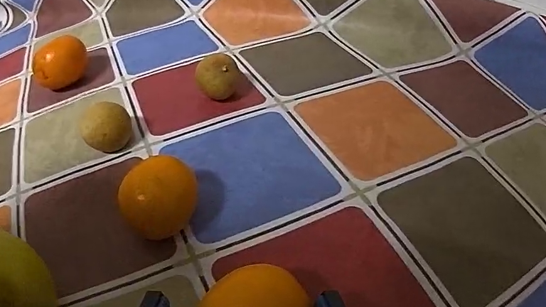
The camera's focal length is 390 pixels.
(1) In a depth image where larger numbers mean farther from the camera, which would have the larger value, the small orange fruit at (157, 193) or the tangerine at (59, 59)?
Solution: The tangerine
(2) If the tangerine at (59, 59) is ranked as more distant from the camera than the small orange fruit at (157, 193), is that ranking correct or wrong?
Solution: Correct
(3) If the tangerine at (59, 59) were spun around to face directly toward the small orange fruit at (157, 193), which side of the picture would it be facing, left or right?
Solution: Right
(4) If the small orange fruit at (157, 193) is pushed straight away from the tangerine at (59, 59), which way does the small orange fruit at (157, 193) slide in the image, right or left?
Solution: Right
